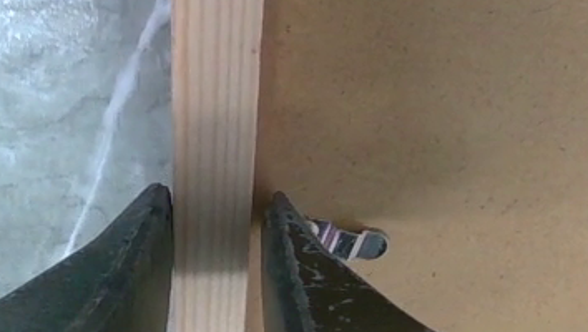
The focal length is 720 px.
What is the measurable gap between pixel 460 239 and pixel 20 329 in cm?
11.8

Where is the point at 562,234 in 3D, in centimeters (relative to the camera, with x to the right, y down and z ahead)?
(6.4, 1.6, 17.6)

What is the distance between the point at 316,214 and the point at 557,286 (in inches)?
2.64

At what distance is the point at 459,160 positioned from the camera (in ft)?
0.529

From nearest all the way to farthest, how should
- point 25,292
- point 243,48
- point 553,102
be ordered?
1. point 25,292
2. point 243,48
3. point 553,102

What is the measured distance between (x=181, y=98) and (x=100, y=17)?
2.3 centimetres

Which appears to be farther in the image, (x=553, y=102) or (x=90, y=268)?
(x=553, y=102)

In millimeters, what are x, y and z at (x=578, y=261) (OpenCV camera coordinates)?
(69, 23, 181)

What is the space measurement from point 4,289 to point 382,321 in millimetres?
119

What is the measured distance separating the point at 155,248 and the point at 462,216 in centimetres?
7.9

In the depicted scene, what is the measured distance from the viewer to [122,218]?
4.83 inches

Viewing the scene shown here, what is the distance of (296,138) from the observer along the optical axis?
151 millimetres

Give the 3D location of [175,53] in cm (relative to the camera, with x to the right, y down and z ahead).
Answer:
(-2.3, -2.1, 13.4)

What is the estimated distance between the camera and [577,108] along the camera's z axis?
0.159 m

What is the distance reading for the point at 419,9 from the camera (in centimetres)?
14.2

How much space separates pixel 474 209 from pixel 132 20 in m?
0.088

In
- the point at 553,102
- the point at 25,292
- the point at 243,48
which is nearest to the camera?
the point at 25,292

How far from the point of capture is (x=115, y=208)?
0.162 m

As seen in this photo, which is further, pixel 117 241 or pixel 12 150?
pixel 12 150

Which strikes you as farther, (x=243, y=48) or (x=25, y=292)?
(x=243, y=48)

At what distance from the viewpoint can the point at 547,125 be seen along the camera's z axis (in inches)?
6.30

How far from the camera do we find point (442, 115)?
0.155 meters

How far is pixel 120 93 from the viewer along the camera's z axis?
0.479 ft
